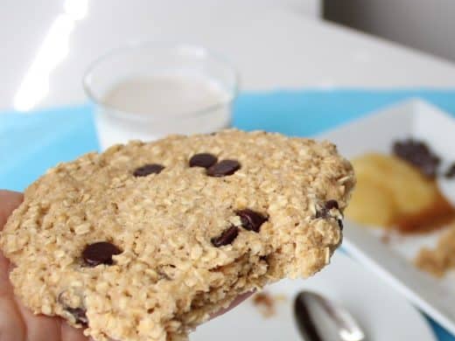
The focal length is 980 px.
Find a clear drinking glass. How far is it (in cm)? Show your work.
Pixel: (160, 92)
Endpoints: (88, 95), (237, 86)
Size in pixels = √((237 - 88)² + (95 - 86)²) = 149 px
Actual size ≈ 9.2 cm
Depth = focal length · actual size / size in pixels = 980 · 9.2 / 149 = 60.5 cm
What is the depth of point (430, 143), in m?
0.674
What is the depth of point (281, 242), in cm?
40.9
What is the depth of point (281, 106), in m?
0.684
